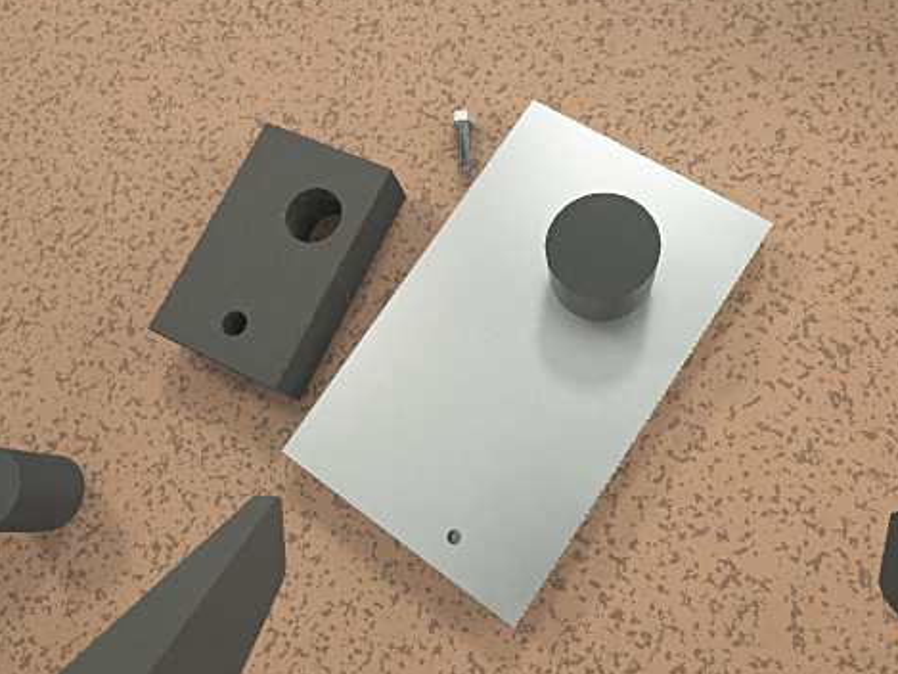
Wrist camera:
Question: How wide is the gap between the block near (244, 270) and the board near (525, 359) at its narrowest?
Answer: approximately 1 centimeter

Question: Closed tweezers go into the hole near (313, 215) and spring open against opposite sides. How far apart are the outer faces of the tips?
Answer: approximately 2 centimeters

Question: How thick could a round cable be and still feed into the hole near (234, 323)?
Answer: approximately 1 centimeter

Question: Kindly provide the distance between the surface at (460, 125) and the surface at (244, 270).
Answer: approximately 9 centimeters

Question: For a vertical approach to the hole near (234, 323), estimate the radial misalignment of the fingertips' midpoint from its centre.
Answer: approximately 13 centimeters

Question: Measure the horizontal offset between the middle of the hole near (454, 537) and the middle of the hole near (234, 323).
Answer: approximately 10 centimeters

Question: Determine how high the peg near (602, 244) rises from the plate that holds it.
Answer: approximately 2 centimeters

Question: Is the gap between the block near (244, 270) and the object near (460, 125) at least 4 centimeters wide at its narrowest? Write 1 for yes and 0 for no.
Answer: 0

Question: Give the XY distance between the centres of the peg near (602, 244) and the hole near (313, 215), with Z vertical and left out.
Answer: approximately 10 centimeters

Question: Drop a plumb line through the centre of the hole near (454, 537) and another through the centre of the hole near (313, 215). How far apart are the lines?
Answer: approximately 12 centimeters

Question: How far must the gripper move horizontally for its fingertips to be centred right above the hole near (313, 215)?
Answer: approximately 14 centimeters

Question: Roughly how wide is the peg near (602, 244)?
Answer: approximately 3 centimeters

